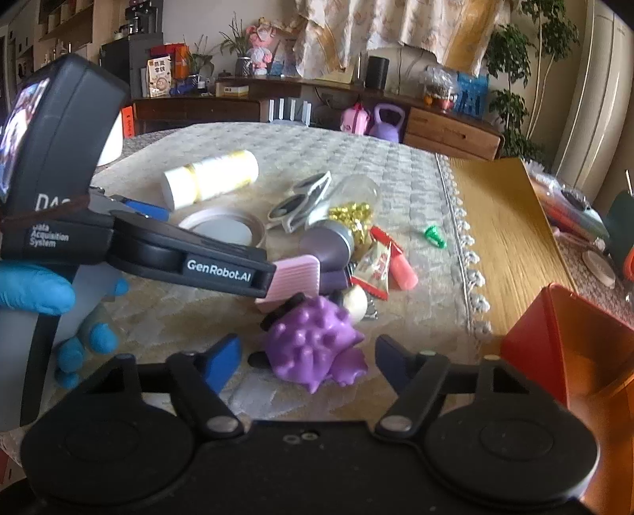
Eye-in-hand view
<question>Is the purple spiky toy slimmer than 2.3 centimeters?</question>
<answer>no</answer>
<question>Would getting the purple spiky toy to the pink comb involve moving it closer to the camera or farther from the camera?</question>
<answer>farther</answer>
